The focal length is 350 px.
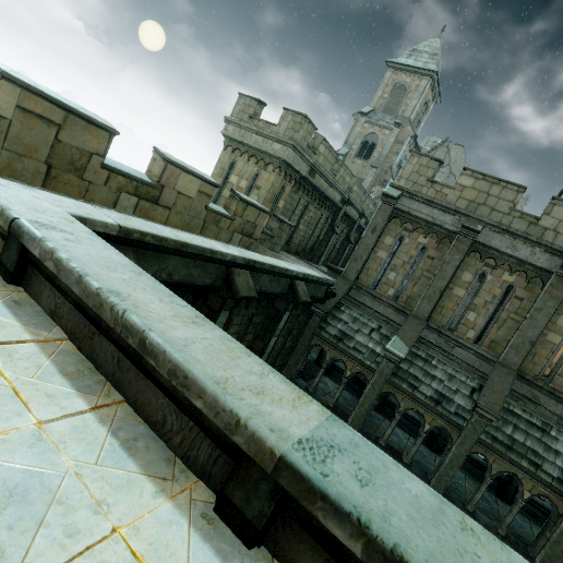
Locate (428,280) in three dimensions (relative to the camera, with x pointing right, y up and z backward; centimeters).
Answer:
(565, 2, -1332)

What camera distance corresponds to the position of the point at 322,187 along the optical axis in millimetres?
19029

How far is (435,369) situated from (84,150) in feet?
41.0

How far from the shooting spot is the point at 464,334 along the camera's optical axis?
12.6 m

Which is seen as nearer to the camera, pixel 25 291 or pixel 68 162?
pixel 25 291

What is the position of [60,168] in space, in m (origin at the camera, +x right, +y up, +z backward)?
(-4.77, 2.44, -7.65)

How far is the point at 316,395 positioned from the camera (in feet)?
45.5

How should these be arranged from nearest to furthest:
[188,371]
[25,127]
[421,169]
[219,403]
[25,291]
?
[219,403] < [188,371] < [25,291] < [25,127] < [421,169]

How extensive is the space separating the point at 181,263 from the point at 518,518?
17358 mm

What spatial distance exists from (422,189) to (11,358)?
45.6 ft

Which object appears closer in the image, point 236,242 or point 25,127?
point 25,127

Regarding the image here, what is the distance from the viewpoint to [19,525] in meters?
1.53

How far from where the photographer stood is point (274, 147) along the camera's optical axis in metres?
15.6

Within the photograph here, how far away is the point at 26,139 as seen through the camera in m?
6.93

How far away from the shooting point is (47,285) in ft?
10.3

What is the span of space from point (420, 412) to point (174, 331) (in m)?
11.8

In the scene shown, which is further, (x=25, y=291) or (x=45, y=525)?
(x=25, y=291)

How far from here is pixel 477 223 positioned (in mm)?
12250

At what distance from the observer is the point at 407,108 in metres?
36.5

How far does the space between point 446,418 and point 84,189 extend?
12525mm

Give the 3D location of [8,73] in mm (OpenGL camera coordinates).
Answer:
(-4781, 3641, -6222)

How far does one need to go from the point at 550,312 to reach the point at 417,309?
410 cm

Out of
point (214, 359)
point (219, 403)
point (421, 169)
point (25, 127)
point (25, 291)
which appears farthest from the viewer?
point (421, 169)
